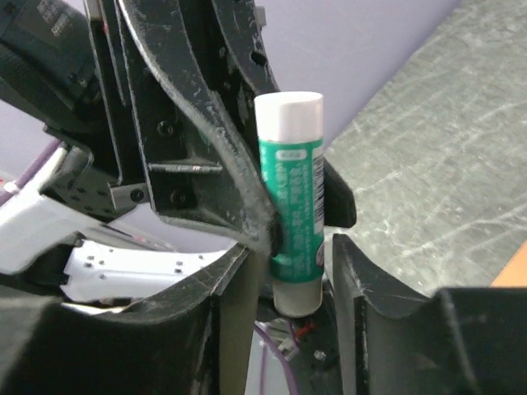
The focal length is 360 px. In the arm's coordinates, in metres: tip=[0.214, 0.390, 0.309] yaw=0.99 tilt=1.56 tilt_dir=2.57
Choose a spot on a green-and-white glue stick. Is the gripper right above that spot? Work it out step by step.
Green-and-white glue stick: pixel (286, 110)
Spot straight below the gripper: (298, 240)
Error right in the image ≈ 0.046 m (measured parallel to the ground, though from here the point appears left of the landing spot)
Error up in the image ≈ 0.001 m
Image right, in the arm's axes = (cos(yaw), sin(yaw)) = (cos(0.99), sin(0.99)) = (0.549, 0.836)
Image up, in the arm's axes = (-sin(yaw), cos(yaw)) = (-0.836, 0.549)
Move = error right · image right + error up · image up = 0.046 · (0.549, 0.836) + 0.001 · (-0.836, 0.549) = (0.024, 0.039) m
Target = tip + move = (0.214, 0.390) + (0.024, 0.039) = (0.238, 0.429) m
Distance to move = √(0.024² + 0.039²) = 0.046 m
Lined up (within 0.02 m)? 0.046 ≥ 0.02, so no
